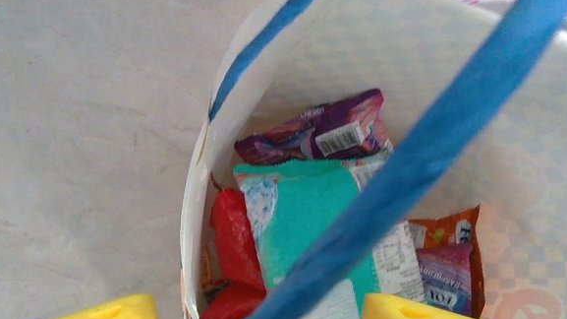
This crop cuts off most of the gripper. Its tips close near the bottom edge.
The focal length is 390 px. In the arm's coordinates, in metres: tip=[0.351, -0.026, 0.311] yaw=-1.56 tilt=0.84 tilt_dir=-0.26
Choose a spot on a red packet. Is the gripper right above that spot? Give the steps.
Red packet: at (227, 236)
Spot straight below the gripper: (169, 309)
Gap right in the picture ≈ 0.024 m
Gap up in the picture ≈ 0.046 m
Picture right, in the arm's axes = (cos(yaw), sin(yaw)) = (cos(-1.56), sin(-1.56)) = (0.011, -1.000)
Picture up, in the arm's axes = (-sin(yaw), cos(yaw)) = (1.000, 0.011)
Move = gap right × picture right + gap up × picture up = 0.024 × (0.011, -1.000) + 0.046 × (1.000, 0.011) = (0.046, -0.023) m
Target = tip + move = (0.351, -0.026) + (0.046, -0.023) = (0.397, -0.049) m
Length of the move = √(0.046² + (-0.023)²) = 0.051 m
Lined up (within 0.02 m)? 0.051 ≥ 0.02, so no
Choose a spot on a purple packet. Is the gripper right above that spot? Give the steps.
Purple packet: at (316, 129)
Spot straight below the gripper: (169, 309)
Gap right in the picture ≈ 0.098 m
Gap up in the picture ≈ 0.136 m
Picture right, in the arm's axes = (cos(yaw), sin(yaw)) = (cos(-1.56), sin(-1.56)) = (0.011, -1.000)
Picture up, in the arm's axes = (-sin(yaw), cos(yaw)) = (1.000, 0.011)
Move = gap right × picture right + gap up × picture up = 0.098 × (0.011, -1.000) + 0.136 × (1.000, 0.011) = (0.137, -0.097) m
Target = tip + move = (0.351, -0.026) + (0.137, -0.097) = (0.488, -0.123) m
Length of the move = √(0.137² + (-0.097)²) = 0.168 m
Lined up (within 0.02 m)? 0.168 ≥ 0.02, so no
